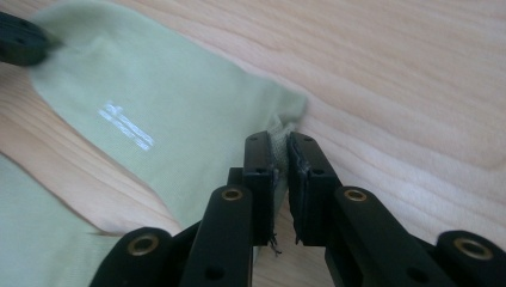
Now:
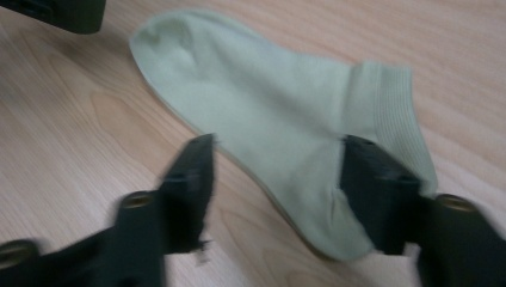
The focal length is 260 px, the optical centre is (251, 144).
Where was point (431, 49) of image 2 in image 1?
[332, 22]
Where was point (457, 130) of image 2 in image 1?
[358, 104]
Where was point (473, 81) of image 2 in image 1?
[371, 52]
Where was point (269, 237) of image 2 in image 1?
hidden
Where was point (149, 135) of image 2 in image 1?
[42, 149]
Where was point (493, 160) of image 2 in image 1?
[390, 129]
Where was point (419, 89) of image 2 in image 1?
[322, 65]
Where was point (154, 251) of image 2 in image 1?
on the gripper
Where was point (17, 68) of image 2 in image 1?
out of view
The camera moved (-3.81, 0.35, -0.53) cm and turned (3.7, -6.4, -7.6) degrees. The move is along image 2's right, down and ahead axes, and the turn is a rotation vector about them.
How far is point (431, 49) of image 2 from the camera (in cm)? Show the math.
Same point in image 1: (332, 22)
Lens distortion: small
Without the rotation = (332, 22) rotated by (-3.7, 6.4, 7.6) degrees = (377, 51)
Parallax in x = 377 − 431 = -54 px
Pixels from centre = 377 − 251 = 126 px
Depth = (focal length × move right − pixels from centre × move ahead) ÷ parallax = (260 × (-3.81) − 126 × (-0.53)) ÷ (-54) = (-990.6 − (-66.78)) ÷ (-54) = -923.82 ÷ (-54) = 17.1 cm
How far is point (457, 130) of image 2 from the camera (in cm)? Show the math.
Same point in image 1: (358, 104)
Lens distortion: small
Without the rotation = (358, 104) rotated by (-3.7, 6.4, 7.6) degrees = (396, 136)
Parallax in x = 396 − 457 = -61 px
Pixels from centre = 396 − 251 = 145 px
Depth = (focal length × move right − pixels from centre × move ahead) ÷ parallax = (260 × (-3.81) − 145 × (-0.53)) ÷ (-61) = (-990.6 − (-76.85)) ÷ (-61) = -913.75 ÷ (-61) = 15.0 cm
